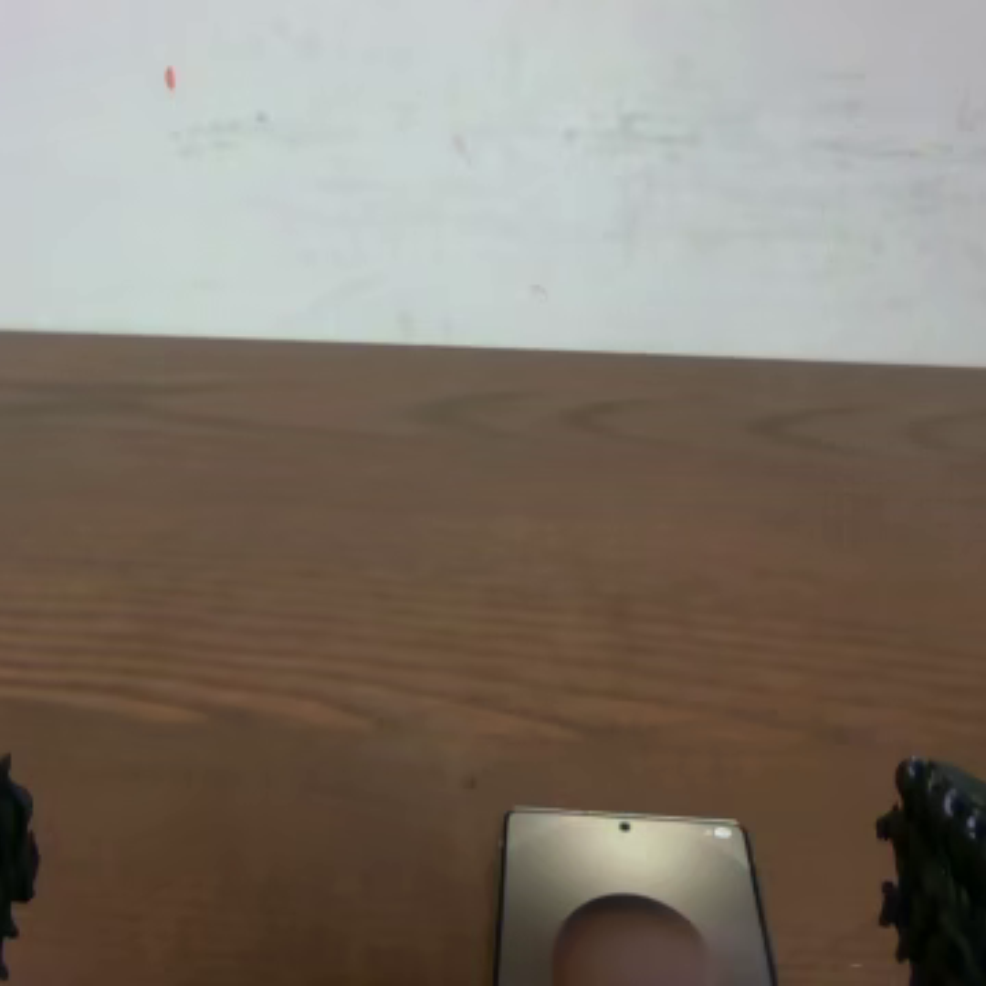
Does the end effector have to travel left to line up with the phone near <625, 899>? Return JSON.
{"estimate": false}
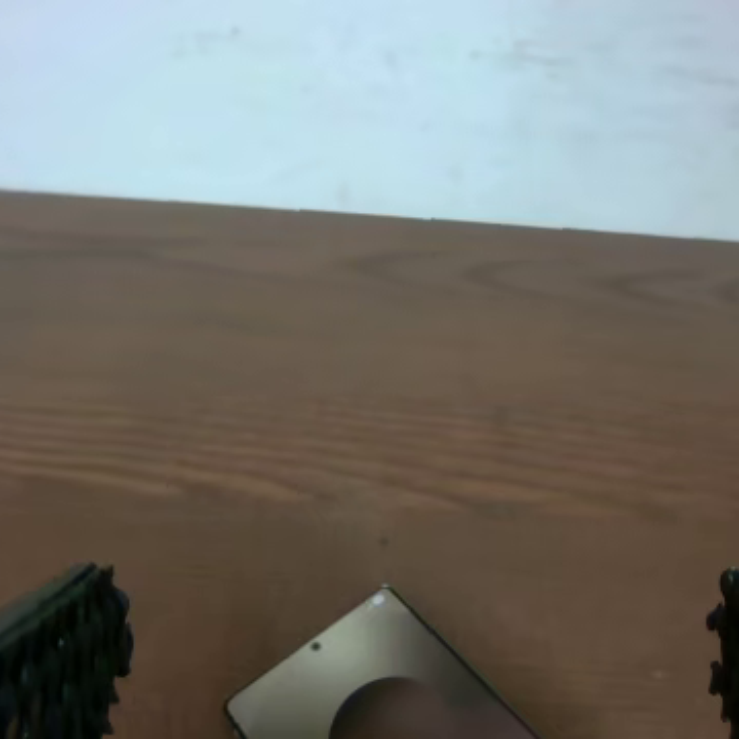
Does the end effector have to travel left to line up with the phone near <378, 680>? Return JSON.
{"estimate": true}
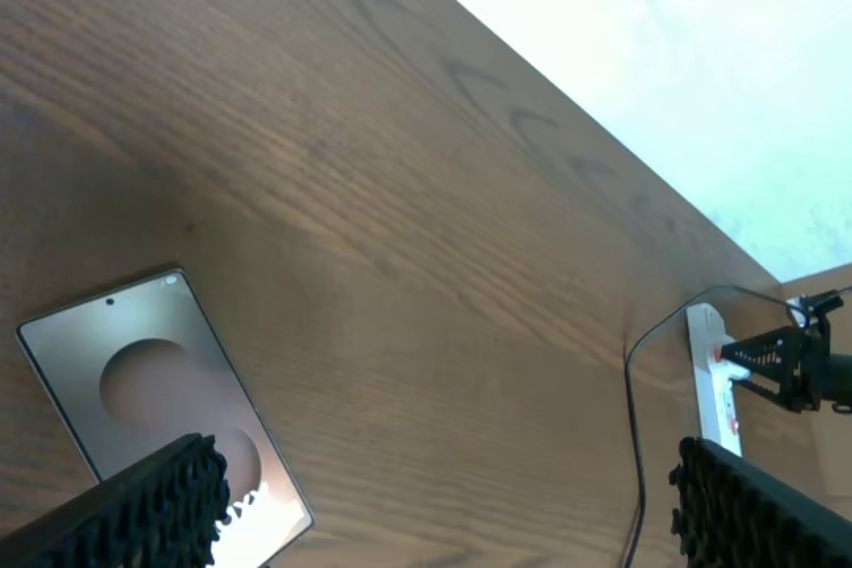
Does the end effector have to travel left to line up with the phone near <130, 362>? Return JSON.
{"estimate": true}
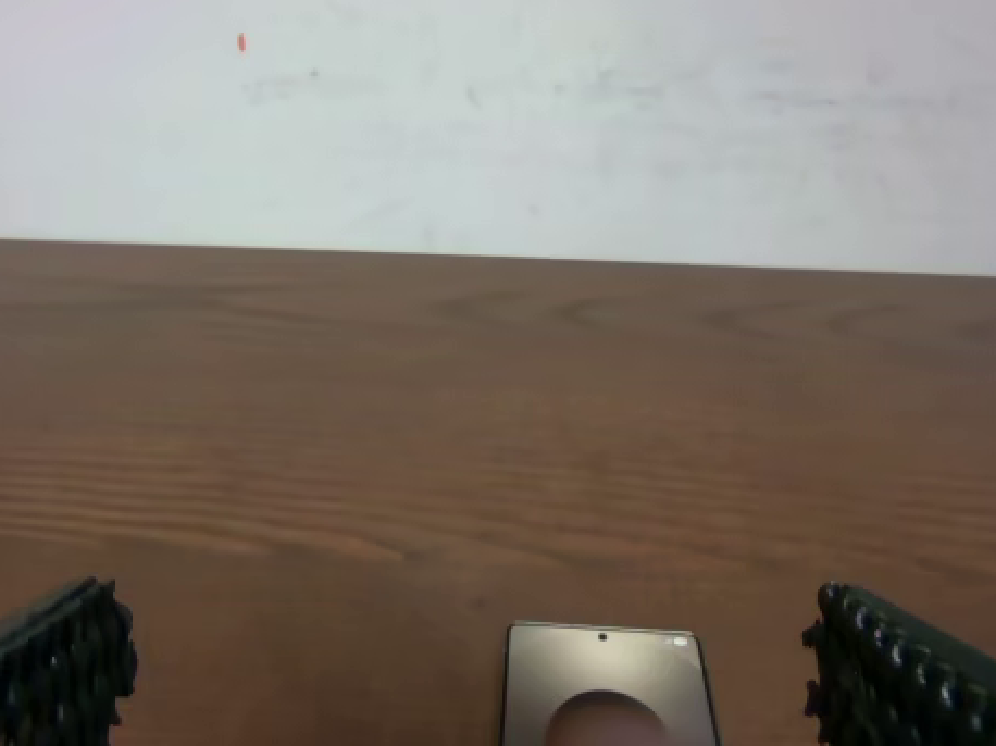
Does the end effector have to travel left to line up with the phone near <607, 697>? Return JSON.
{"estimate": false}
